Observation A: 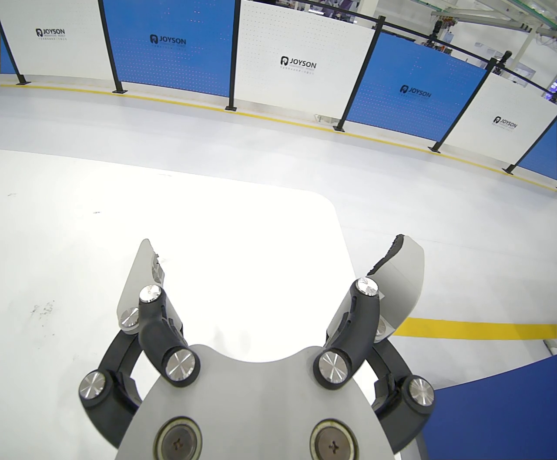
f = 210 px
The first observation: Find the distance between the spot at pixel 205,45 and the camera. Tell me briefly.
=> 7 ft.
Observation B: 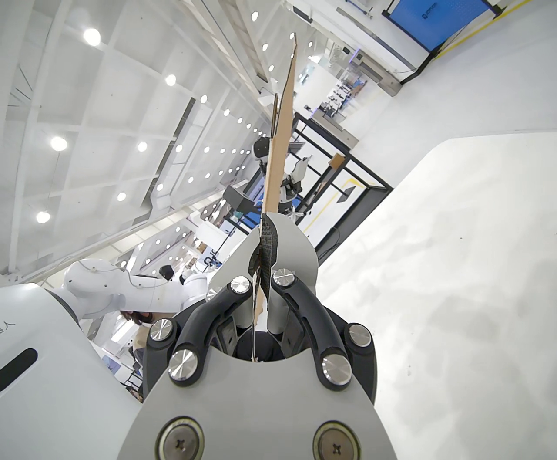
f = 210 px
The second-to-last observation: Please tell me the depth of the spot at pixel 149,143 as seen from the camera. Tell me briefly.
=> 6 ft or so.
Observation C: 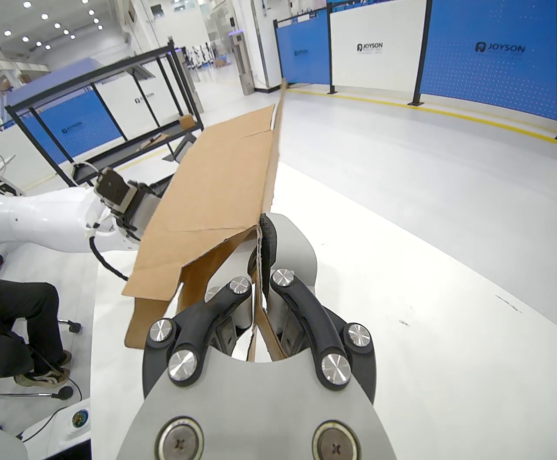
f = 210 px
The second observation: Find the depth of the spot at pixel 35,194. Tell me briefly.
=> Roughly 9 ft.
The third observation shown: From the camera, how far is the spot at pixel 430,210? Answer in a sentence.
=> That's 4 ft.
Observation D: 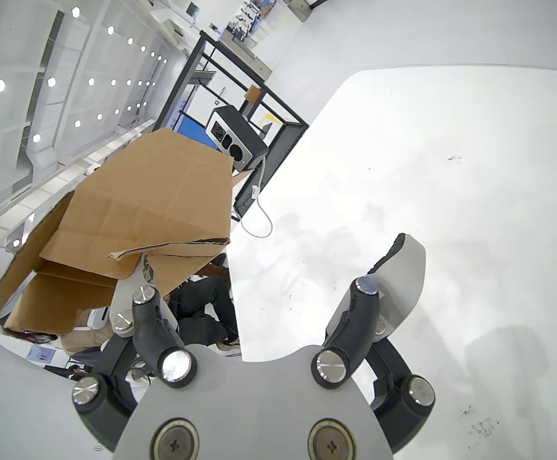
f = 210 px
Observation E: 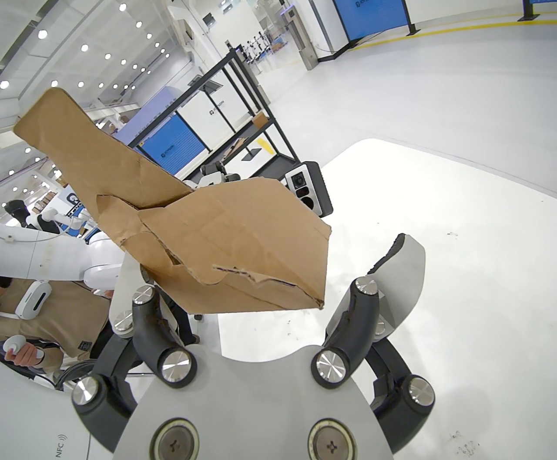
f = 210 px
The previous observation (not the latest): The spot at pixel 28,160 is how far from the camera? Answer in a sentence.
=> It's roughly 14 ft from the lens.
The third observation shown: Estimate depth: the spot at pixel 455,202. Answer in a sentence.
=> The spot at pixel 455,202 sits about 4 ft away.
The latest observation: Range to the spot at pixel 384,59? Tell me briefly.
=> 7 ft or so.
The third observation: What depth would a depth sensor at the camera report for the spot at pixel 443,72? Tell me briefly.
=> Somewhere near 6 ft.
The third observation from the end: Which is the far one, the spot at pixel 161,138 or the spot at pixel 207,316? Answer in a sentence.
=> The spot at pixel 161,138 is more distant.
